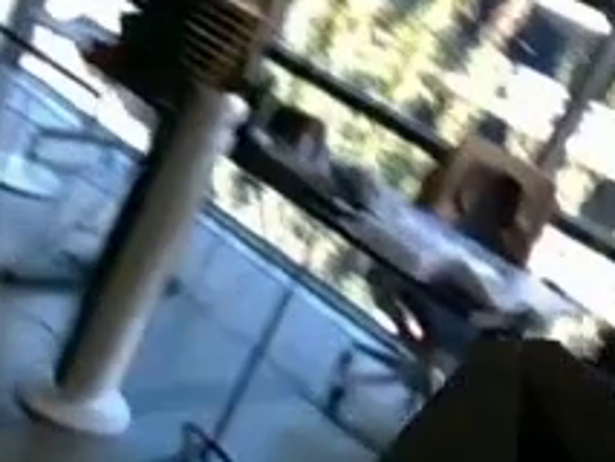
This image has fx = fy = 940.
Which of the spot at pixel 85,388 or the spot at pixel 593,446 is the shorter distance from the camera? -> the spot at pixel 593,446
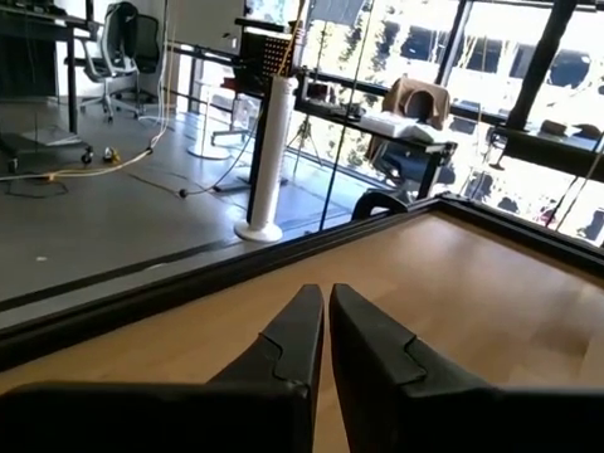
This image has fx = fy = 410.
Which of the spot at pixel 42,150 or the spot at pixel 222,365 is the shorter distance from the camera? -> the spot at pixel 222,365
